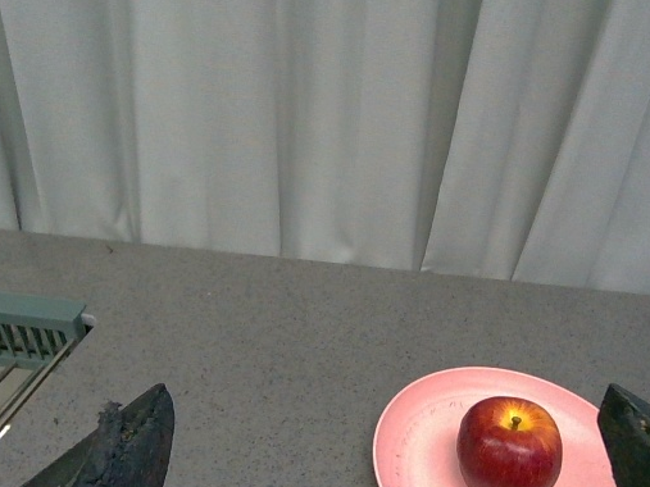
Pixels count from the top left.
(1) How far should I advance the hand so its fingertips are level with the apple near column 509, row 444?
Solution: 7.4 in.
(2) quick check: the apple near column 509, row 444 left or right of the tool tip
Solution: Right.
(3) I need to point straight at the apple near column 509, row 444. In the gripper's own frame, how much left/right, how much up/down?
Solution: 4.6 in to the right, then 7.9 in down.
